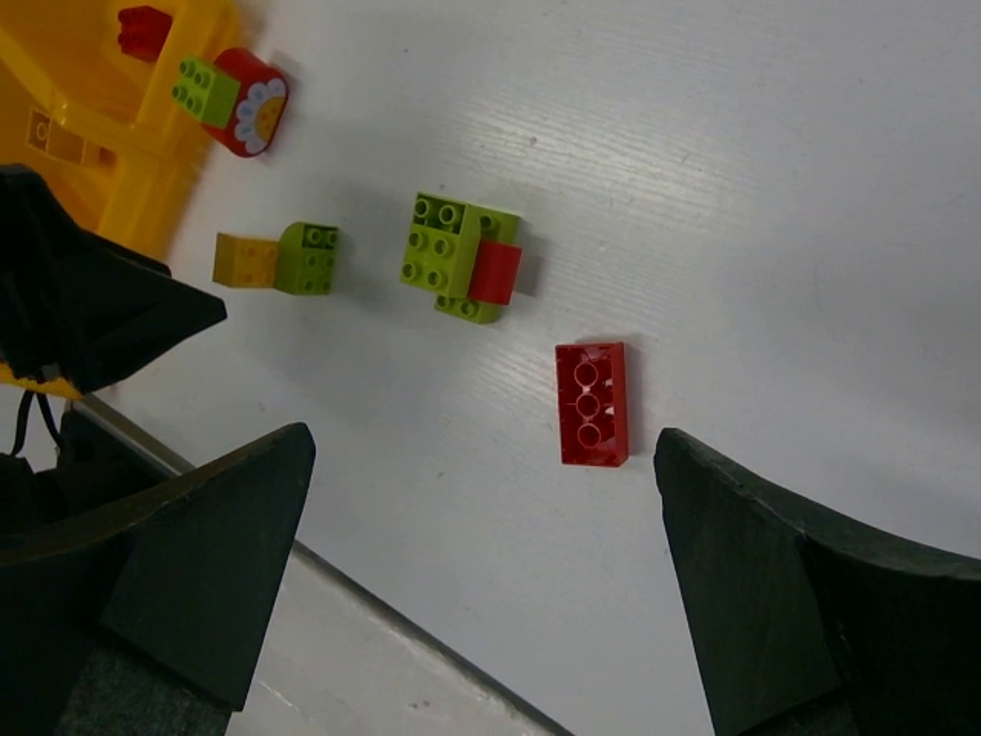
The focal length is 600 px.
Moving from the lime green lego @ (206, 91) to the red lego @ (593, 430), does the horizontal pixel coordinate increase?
yes
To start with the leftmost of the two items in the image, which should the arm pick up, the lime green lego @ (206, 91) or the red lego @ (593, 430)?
the lime green lego
